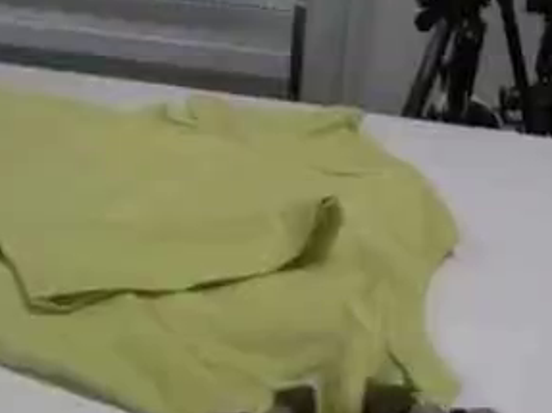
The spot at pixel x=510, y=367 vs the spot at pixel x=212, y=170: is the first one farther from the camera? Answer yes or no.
no
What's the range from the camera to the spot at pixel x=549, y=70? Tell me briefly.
Close to 41.8 in.
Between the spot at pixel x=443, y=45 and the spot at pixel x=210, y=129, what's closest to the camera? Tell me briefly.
Should be the spot at pixel x=210, y=129.
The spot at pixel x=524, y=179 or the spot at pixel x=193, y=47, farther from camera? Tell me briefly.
The spot at pixel x=193, y=47, it's more distant.
